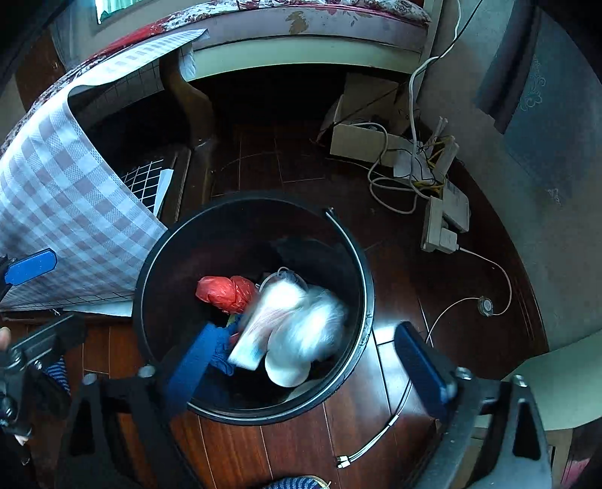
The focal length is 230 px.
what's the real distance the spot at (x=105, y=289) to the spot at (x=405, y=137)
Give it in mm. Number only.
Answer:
769
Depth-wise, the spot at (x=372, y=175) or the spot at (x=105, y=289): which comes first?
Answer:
spot at (x=105, y=289)
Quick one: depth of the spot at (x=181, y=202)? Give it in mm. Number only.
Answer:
462
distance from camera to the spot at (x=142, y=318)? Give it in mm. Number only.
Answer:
185
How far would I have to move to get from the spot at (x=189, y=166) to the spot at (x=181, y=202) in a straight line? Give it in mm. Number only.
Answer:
133
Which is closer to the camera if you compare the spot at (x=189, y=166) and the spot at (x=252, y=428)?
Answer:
spot at (x=252, y=428)
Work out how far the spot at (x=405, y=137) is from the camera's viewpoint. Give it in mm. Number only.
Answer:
556
